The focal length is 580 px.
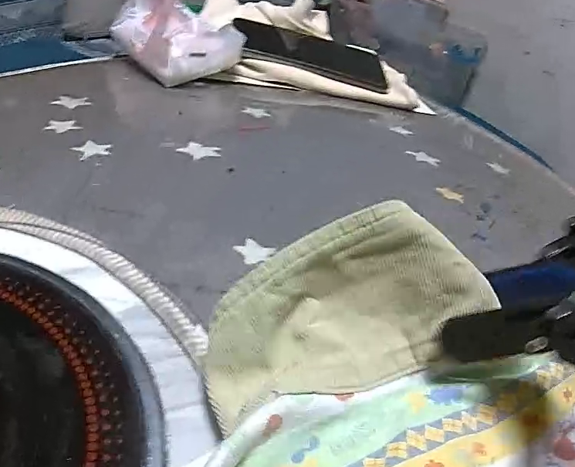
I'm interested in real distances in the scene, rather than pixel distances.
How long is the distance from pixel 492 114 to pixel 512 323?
5.511 feet

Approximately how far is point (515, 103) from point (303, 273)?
166.1 cm

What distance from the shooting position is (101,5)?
1688mm

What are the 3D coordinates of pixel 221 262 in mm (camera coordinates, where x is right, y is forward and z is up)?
(-33, 289, -15)

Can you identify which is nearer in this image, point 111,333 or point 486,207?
point 111,333

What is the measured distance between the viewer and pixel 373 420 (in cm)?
18.9

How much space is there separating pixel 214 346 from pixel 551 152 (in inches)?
65.40

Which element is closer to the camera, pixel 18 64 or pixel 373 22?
pixel 18 64

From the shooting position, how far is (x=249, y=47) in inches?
21.68

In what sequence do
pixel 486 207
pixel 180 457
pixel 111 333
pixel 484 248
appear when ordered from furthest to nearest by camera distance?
1. pixel 486 207
2. pixel 484 248
3. pixel 111 333
4. pixel 180 457

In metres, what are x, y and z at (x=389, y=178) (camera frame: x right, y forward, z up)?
(0.076, 0.425, 0.042)

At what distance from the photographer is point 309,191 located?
0.38 metres

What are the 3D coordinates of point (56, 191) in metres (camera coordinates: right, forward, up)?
(-0.131, 0.314, 0.028)

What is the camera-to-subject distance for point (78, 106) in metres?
0.42

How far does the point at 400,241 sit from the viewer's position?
0.695ft

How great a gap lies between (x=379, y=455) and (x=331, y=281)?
6.7 centimetres

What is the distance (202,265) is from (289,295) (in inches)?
3.37

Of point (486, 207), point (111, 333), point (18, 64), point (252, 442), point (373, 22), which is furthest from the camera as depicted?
point (373, 22)

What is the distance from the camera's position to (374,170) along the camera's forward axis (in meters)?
0.43

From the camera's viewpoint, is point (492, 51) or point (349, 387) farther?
point (492, 51)

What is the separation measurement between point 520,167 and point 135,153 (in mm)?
372

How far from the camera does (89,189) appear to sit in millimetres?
323

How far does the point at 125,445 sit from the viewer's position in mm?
190
